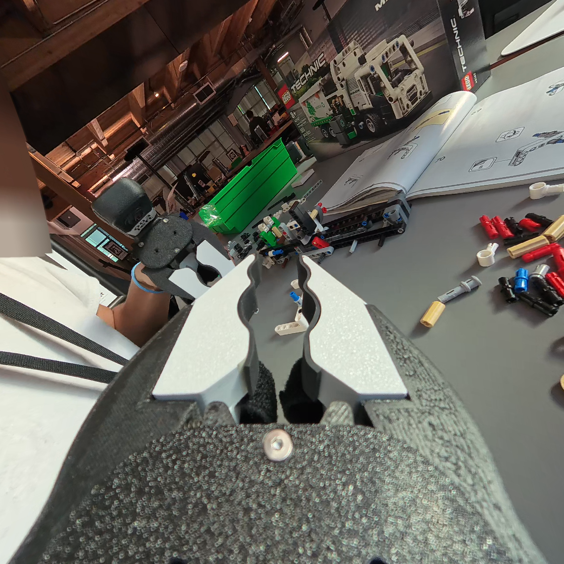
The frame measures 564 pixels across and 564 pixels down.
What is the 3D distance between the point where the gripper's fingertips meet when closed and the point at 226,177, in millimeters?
4519

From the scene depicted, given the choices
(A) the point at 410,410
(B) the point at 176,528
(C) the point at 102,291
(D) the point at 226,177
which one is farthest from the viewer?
(D) the point at 226,177

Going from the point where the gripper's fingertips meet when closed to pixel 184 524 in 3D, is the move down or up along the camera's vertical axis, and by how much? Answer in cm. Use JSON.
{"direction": "down", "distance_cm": 5.6}

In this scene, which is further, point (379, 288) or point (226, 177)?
point (226, 177)

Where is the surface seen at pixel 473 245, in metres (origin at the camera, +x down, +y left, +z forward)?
(-0.026, -0.137, 0.169)

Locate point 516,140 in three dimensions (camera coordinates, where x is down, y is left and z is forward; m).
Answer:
(-0.123, -0.204, 0.206)

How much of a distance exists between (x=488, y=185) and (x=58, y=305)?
1.466ft

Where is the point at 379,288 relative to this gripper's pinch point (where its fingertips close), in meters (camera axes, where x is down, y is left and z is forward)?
(0.020, -0.083, 0.047)

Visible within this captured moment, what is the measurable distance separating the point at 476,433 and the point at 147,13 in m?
5.153

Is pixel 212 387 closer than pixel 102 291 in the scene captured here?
Yes

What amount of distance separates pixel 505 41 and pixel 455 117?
257mm

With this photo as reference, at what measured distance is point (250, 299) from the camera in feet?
0.338

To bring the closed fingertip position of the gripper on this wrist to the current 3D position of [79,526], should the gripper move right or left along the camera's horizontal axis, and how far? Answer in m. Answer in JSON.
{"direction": "left", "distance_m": 0.033}

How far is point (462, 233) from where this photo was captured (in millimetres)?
181

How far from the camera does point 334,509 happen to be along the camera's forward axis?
41 millimetres

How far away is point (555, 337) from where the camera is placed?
0.109m

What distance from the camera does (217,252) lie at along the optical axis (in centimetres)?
28.8

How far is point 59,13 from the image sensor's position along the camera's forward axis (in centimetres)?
276.4

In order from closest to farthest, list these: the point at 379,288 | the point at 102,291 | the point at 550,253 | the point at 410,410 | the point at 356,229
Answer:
the point at 410,410 < the point at 550,253 < the point at 379,288 < the point at 356,229 < the point at 102,291

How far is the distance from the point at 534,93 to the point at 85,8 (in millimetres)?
4835

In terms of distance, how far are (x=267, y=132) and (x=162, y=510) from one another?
16.444 ft

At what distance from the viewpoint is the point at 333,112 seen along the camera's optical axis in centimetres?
47.6

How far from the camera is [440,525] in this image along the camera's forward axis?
4.0cm

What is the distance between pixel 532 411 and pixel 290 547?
0.394 feet

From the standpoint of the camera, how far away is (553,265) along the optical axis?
12.9 cm

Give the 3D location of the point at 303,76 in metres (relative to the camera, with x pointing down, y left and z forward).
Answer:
(-0.402, -0.042, 0.462)
